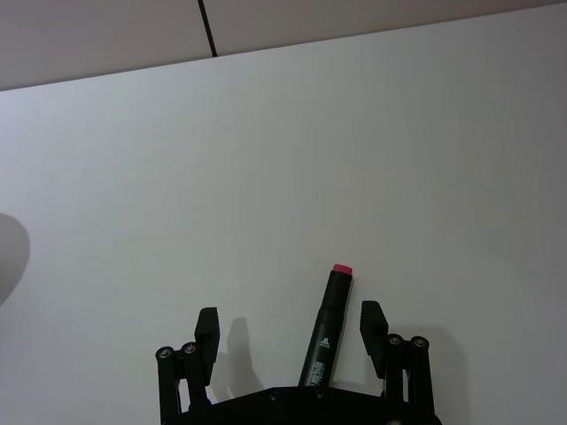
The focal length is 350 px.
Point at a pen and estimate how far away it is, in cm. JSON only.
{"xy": [326, 331], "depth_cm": 19.3}
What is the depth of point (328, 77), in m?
0.319
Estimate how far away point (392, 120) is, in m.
0.290
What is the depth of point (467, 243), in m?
0.234
